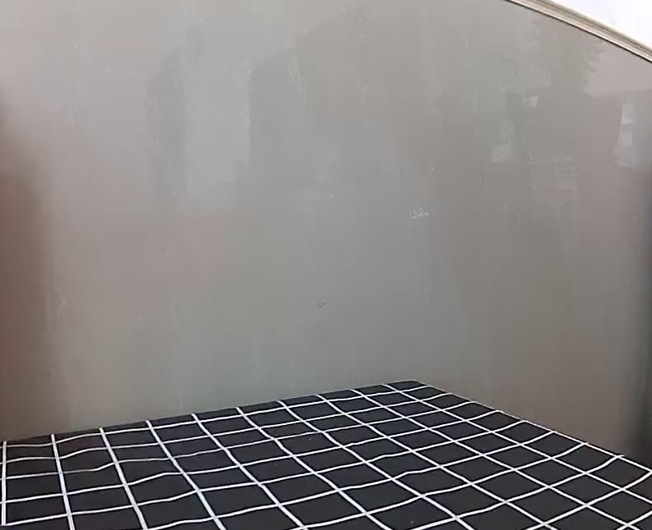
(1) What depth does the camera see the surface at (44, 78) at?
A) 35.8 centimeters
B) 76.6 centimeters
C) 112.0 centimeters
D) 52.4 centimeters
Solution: D)
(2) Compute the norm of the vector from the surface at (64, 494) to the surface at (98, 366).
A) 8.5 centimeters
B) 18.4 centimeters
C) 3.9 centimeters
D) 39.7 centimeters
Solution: B)
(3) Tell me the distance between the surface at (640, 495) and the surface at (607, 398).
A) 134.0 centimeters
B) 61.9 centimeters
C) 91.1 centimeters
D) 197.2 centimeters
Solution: B)
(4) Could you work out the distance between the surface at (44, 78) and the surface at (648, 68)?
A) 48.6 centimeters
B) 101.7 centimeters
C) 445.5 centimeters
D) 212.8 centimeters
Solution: B)
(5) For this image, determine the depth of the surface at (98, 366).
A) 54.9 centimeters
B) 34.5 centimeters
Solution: A)
